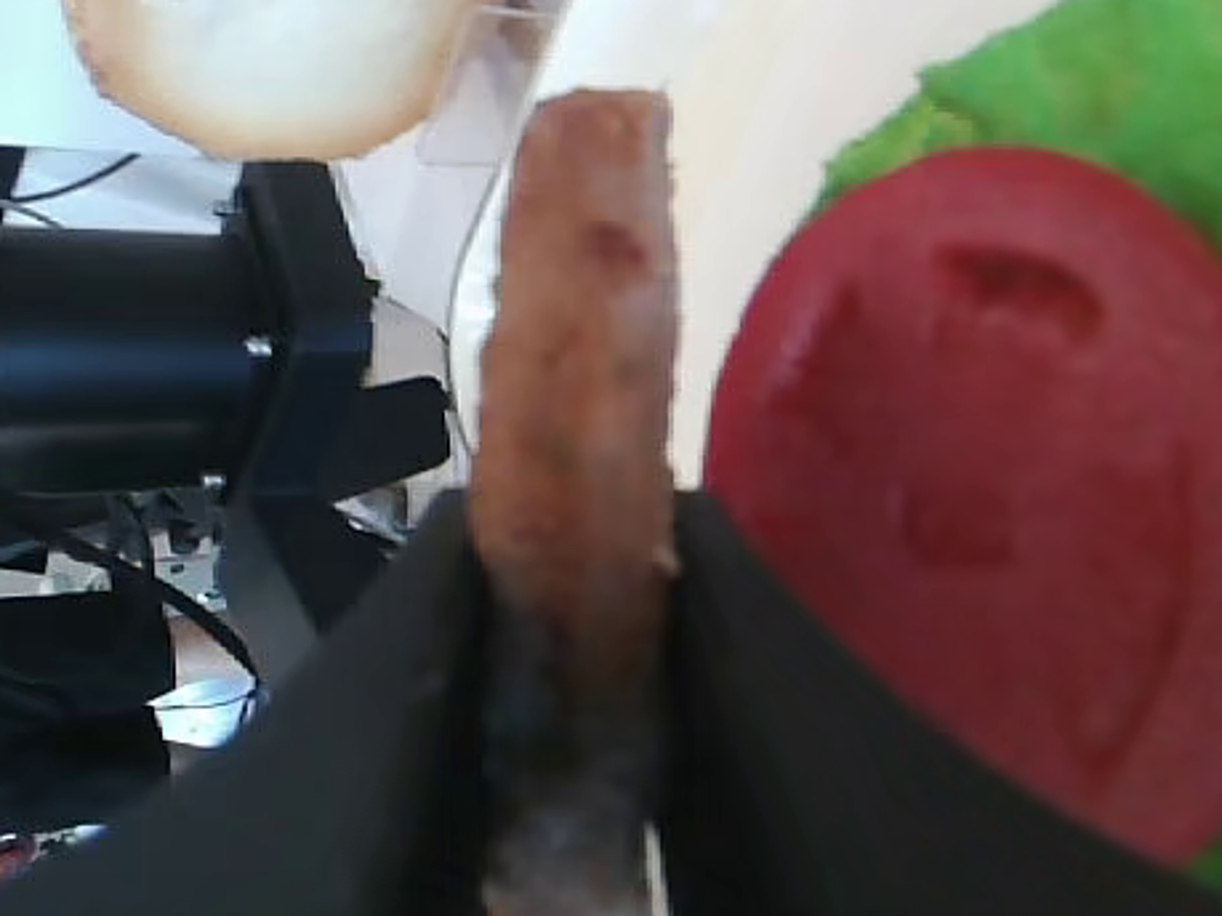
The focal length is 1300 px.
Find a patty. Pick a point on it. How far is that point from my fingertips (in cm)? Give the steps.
Where the fingertips would meet: pixel (569, 574), depth ≈ 12.2 cm
Patty: pixel (573, 406), depth ≈ 10.0 cm
Ahead = object depth − fingertip depth = 10.0 − 12.2 = -2.2 cm
Right of the fingertips ≈ 0.0 cm
Down from the fingertips ≈ -1.8 cm
Total distance = √(ahead² + right² + down²) = √((-2.2)² + 0.0² + (-1.8)²) = 2.8 cm
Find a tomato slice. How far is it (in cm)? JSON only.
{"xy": [1020, 536], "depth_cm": 13.6}
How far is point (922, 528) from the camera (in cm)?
14.7
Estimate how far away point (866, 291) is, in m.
0.156
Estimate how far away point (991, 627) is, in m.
0.138
